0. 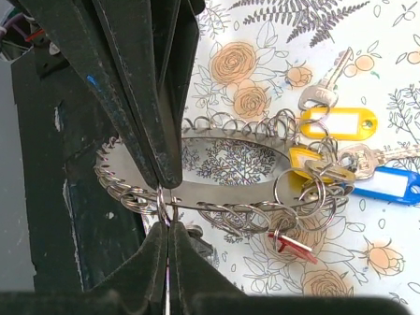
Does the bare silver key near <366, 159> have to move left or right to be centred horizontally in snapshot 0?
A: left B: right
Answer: A: left
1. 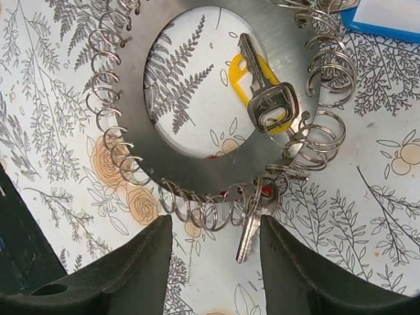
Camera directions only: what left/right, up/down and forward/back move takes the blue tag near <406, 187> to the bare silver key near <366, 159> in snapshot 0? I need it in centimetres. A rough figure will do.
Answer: 2 cm to the left, then 2 cm up, then 1 cm forward
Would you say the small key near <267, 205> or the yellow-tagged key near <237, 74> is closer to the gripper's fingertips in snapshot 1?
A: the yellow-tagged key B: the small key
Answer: B: the small key
